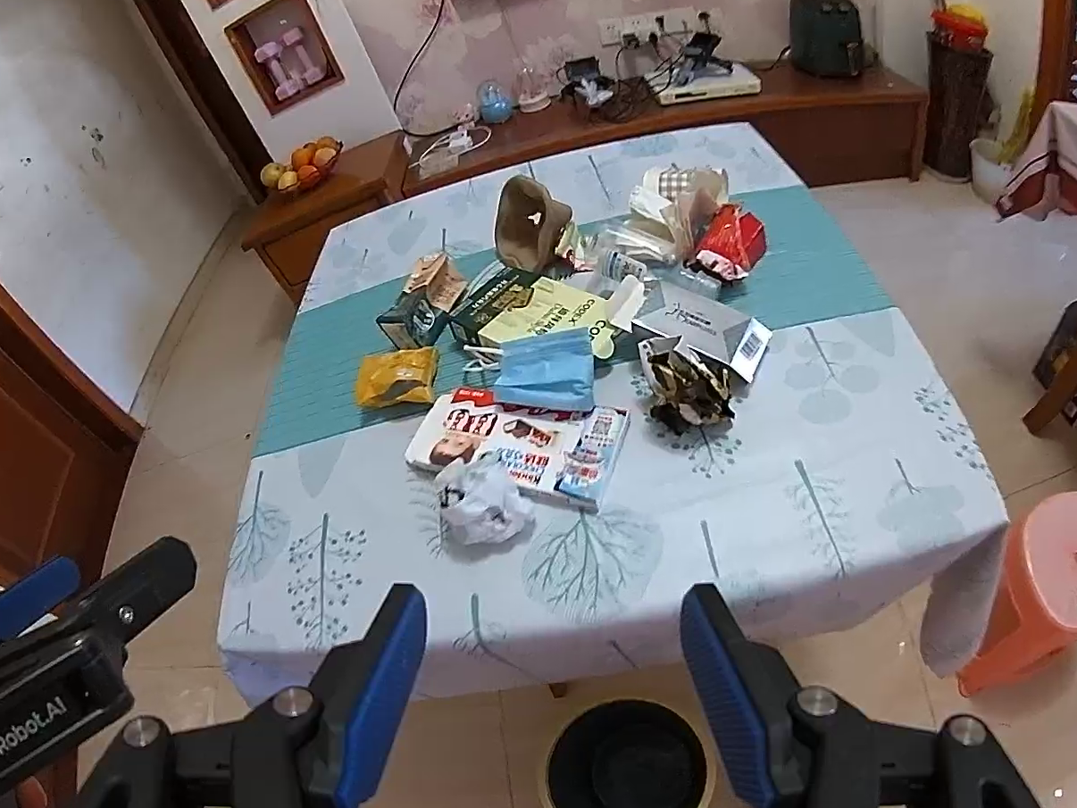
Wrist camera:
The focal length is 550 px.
Question: If the image were flipped vertically, which would be further left, the yellow wrapper at column 395, row 379 or the dark crumpled wrapper at column 690, row 390?
Answer: the yellow wrapper

Question: If the wrist rolled 180 degrees so the camera is upside down, would the yellow wrapper at column 395, row 379 show up to the left or right of the dark crumpled wrapper at column 690, row 390?
Answer: right

